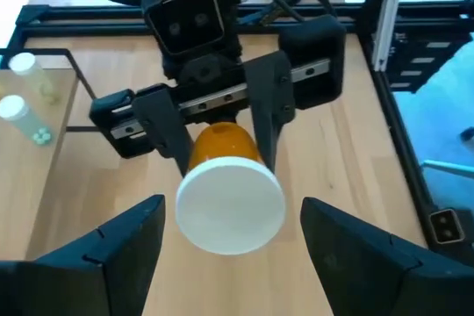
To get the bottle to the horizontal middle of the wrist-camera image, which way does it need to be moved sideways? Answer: right
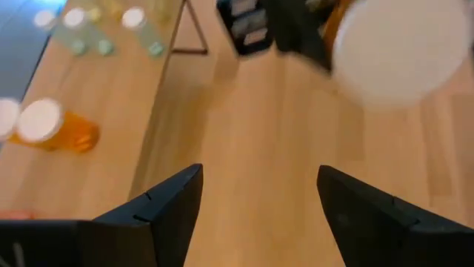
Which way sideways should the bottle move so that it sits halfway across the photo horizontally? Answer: right
